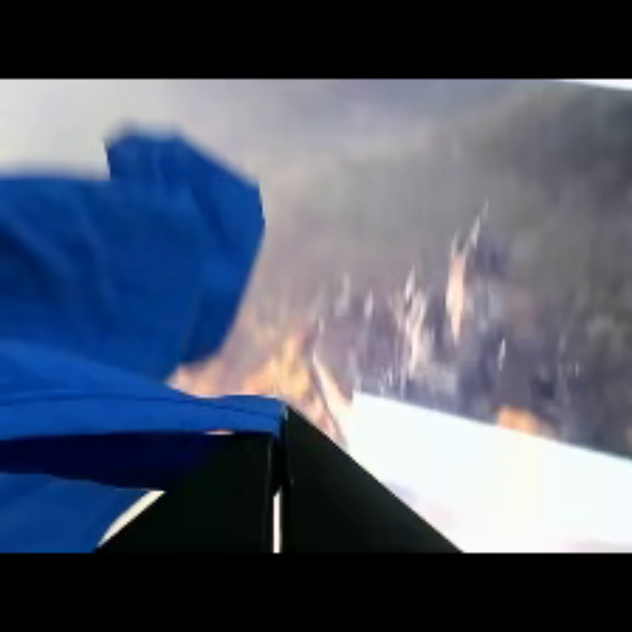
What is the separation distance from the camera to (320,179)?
0.761m
